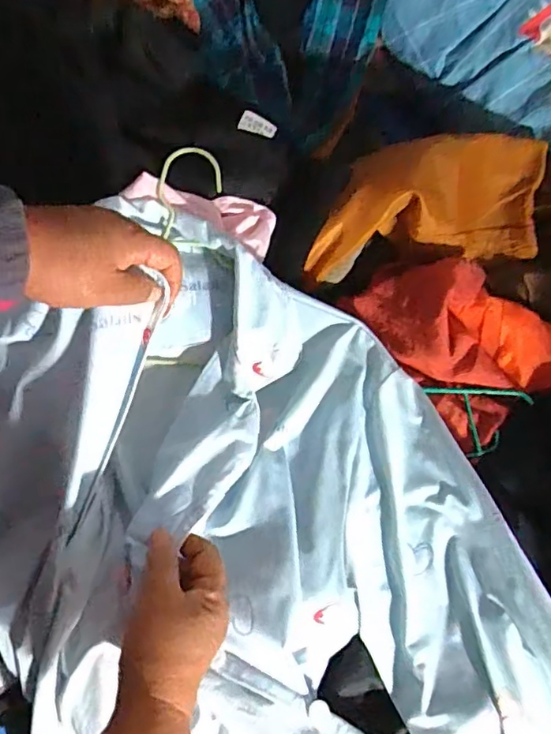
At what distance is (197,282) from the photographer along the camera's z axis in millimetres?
525

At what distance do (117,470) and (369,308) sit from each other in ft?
0.92

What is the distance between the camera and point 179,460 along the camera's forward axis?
46.9 centimetres

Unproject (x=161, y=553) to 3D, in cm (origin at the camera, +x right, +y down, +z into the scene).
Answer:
(-8.3, 13.6, 41.7)

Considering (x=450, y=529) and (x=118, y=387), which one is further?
(x=450, y=529)

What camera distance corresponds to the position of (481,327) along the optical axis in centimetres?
54.6

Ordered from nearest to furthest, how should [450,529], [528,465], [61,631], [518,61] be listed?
[61,631], [450,529], [518,61], [528,465]

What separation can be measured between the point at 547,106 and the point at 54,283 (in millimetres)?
514

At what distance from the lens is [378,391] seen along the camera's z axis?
52.2 centimetres

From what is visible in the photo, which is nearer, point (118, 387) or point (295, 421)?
point (118, 387)

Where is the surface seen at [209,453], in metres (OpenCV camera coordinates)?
(-0.055, 0.072, 0.473)

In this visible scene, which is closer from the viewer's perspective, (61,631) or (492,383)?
(61,631)

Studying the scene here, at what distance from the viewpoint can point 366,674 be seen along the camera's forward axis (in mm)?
486

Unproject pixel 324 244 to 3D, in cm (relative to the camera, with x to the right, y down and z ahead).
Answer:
(4.7, -11.9, 55.1)

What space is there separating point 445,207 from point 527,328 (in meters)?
0.14

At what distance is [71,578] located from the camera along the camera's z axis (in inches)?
17.40

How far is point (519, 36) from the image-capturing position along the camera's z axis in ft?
1.88

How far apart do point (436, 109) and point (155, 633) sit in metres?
0.60

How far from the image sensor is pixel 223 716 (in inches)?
18.19

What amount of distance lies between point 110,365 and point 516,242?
41.5 centimetres

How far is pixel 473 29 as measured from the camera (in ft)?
1.90

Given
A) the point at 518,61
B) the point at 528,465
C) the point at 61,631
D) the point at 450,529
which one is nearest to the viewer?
the point at 61,631

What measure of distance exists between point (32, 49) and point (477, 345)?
551mm
